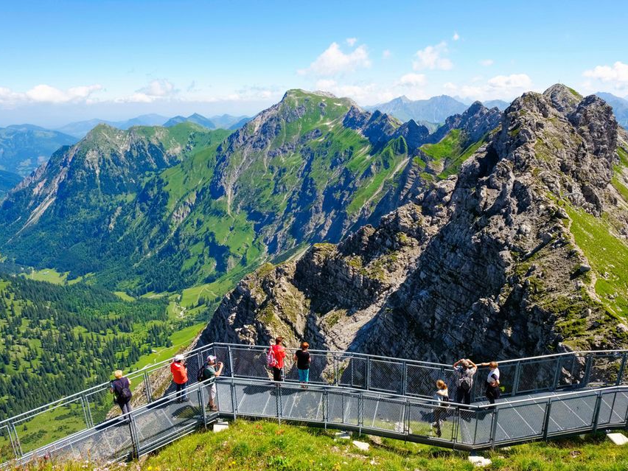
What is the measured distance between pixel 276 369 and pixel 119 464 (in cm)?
946

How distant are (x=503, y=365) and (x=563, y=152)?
204ft

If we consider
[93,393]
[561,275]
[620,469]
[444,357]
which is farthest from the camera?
[444,357]

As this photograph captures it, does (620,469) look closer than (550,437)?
Yes

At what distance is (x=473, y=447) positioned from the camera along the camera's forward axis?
2001 centimetres

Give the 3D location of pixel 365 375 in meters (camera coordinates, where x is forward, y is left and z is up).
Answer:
(27.13, -3.47, -9.46)

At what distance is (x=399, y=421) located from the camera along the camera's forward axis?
69.3ft

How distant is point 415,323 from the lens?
2452 inches

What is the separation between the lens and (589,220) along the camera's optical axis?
197 ft

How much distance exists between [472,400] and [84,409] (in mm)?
23735

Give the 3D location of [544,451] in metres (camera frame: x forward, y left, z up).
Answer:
(19.10, -11.05, -10.36)

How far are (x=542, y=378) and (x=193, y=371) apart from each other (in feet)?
85.9

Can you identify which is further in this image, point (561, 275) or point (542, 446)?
point (561, 275)

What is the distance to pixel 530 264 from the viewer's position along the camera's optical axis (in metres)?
47.9

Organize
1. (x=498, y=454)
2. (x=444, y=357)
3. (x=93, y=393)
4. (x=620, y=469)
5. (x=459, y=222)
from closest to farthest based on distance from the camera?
(x=620, y=469), (x=498, y=454), (x=93, y=393), (x=444, y=357), (x=459, y=222)

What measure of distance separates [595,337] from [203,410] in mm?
32939

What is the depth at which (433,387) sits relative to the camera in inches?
1046

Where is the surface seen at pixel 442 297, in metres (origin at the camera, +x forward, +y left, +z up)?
(59.30, -19.07, -9.18)

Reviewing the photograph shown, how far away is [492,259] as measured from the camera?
5339 cm

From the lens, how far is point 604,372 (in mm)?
25662

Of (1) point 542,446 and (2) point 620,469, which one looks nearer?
(2) point 620,469

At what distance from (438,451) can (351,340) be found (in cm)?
5653

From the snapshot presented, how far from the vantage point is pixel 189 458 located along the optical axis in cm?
1922
